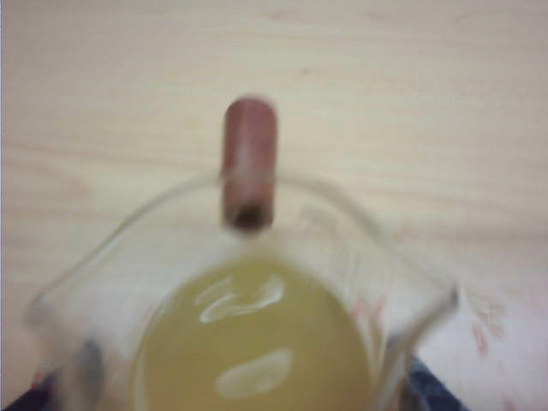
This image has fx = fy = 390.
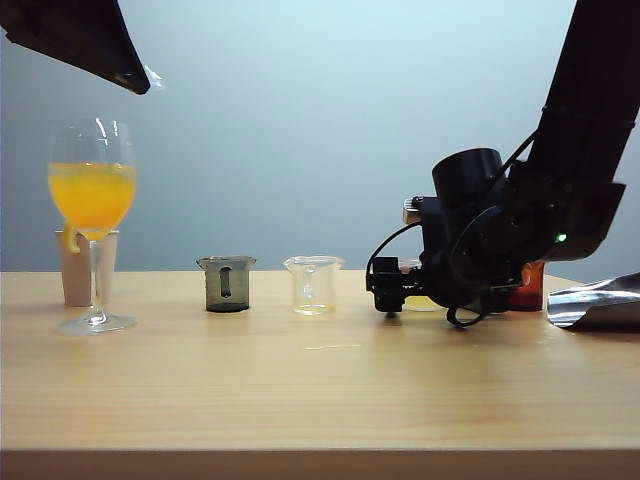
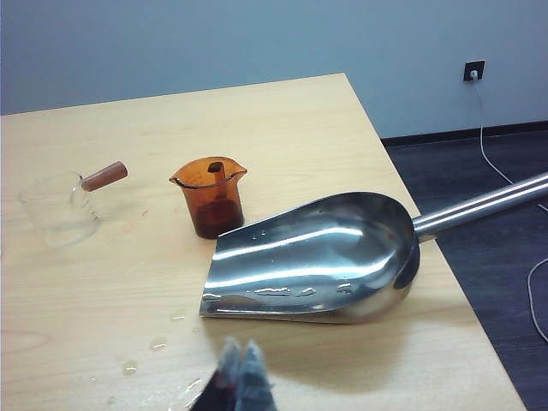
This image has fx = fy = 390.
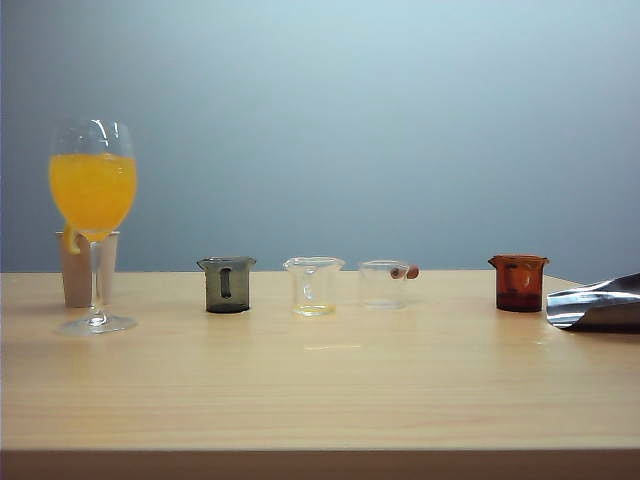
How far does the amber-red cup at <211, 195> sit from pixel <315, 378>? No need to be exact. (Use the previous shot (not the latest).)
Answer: Straight line: 177 millimetres.
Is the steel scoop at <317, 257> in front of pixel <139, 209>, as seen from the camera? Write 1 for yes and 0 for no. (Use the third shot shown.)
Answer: 1
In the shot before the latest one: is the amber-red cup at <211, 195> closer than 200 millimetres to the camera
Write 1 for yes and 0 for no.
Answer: 0
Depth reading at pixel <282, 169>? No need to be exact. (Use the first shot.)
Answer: Approximately 170 millimetres.
